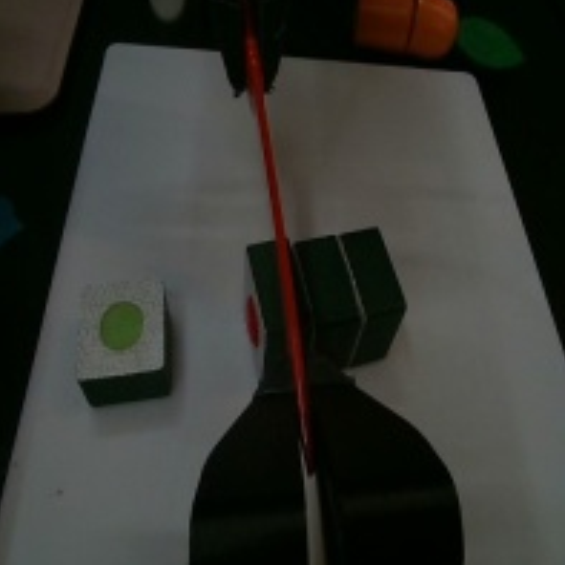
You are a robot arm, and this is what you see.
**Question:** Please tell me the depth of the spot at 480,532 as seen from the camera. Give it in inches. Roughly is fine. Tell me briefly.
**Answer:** Relative to the camera, the spot at 480,532 sits at a depth of 7 in.

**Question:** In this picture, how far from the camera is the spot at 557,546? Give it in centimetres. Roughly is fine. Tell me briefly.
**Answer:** The spot at 557,546 is at a depth of 18 cm.

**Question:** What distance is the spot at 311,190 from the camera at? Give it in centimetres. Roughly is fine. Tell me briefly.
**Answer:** Measured from the camera, the spot at 311,190 is 26 cm away.

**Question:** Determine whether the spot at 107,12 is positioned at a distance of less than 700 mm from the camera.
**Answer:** yes

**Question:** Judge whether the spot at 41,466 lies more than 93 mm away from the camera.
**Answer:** yes

